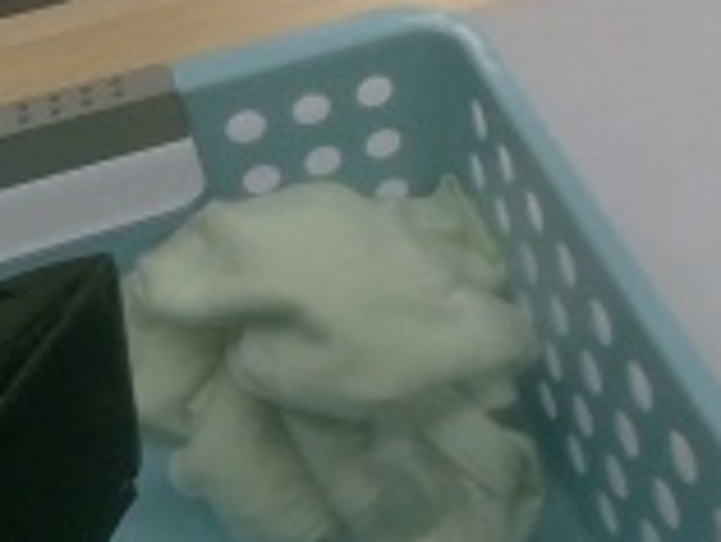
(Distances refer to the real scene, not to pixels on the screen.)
Question: Give me the direct distance from the spot at [443, 342] to the spot at [84, 406]. Tell me briefly.
Answer: About 10.9cm apart.

Question: What is the depth value of the spot at [20, 383]? Tell me briefly.
Answer: Close to 7.8cm.

Question: Looking at this photo, would you say the spot at [443, 342] is nearer to the camera than the spot at [16, 461]?
Answer: No.

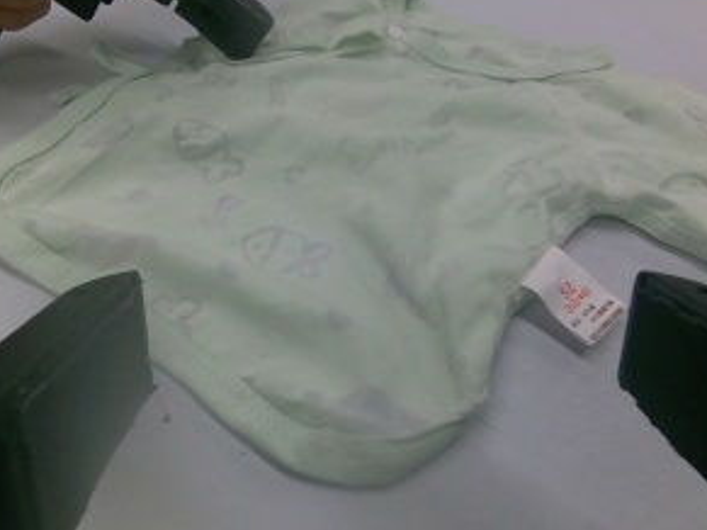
Question: Give me the direct distance from the spot at [679, 205] to the spot at [127, 336]. Tell me briefly.
Answer: About 17.5cm apart.

Question: What is the depth value of the spot at [127, 336]? Tell me briefly.
Answer: Close to 8.2cm.

Question: Looking at this photo, would you say the spot at [227, 142] is nearer to the camera than the spot at [679, 205]?
Answer: No.

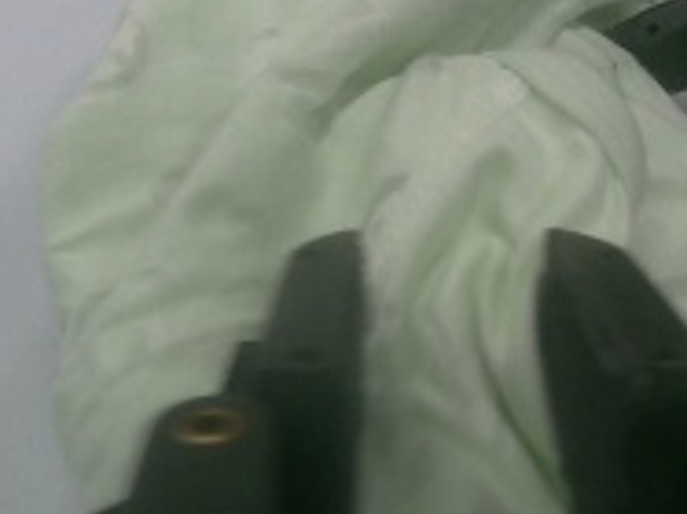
Question: Give me the direct distance from the spot at [663, 45] to the spot at [270, 394]. Tell me briefly.
Answer: About 13.6cm apart.

Question: What is the depth value of the spot at [663, 45]? Tell me briefly.
Answer: Close to 17.1cm.

Question: Looking at this photo, would you say the spot at [247, 159] is nearer to the camera than the spot at [270, 394]?
Answer: No.

